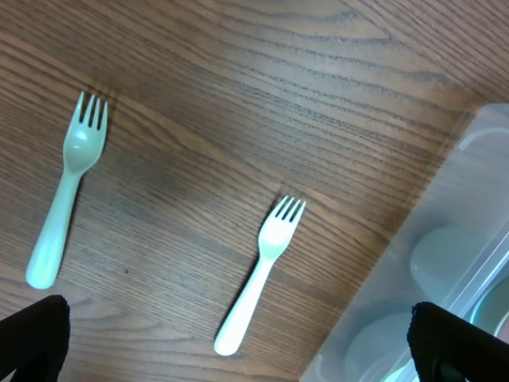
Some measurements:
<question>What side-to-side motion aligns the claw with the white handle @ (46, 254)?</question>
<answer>Left by 14.6cm.</answer>
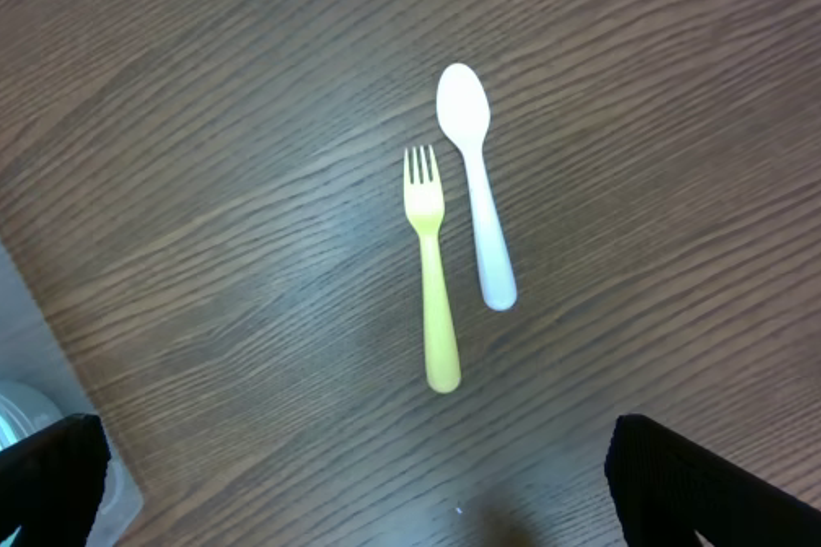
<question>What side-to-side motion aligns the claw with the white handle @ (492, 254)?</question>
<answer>Right by 9.2cm.</answer>
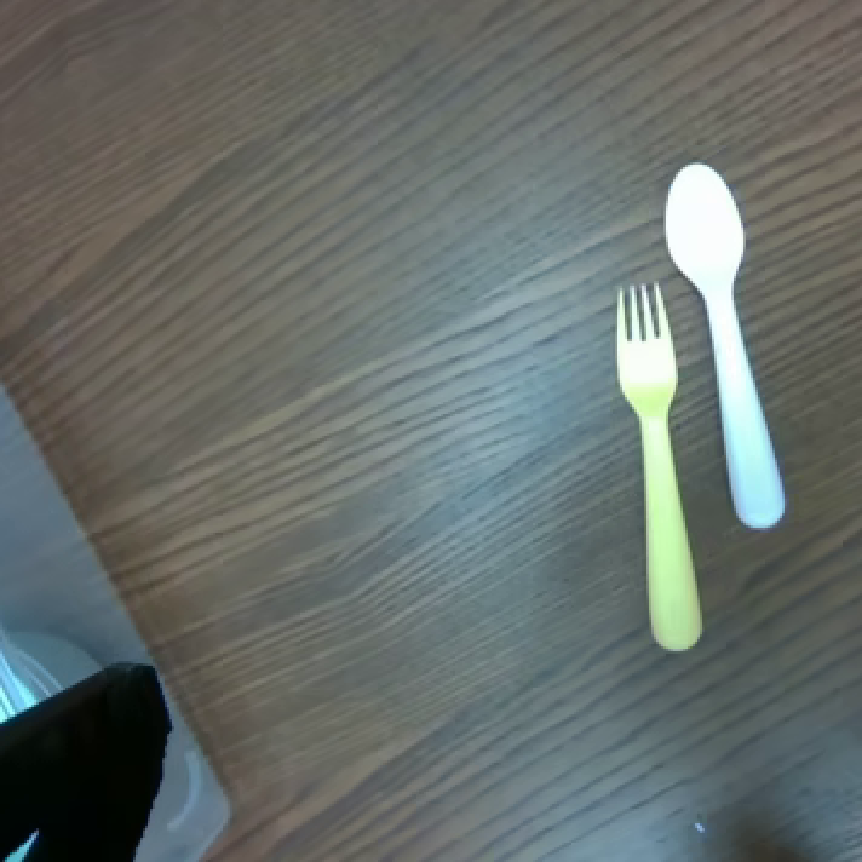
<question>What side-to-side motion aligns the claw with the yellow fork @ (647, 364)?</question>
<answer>Right by 5.2cm.</answer>
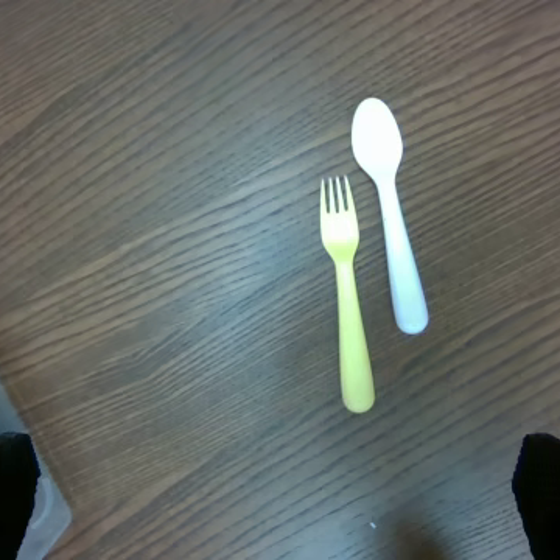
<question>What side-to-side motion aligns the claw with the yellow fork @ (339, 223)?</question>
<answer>Right by 4.8cm.</answer>
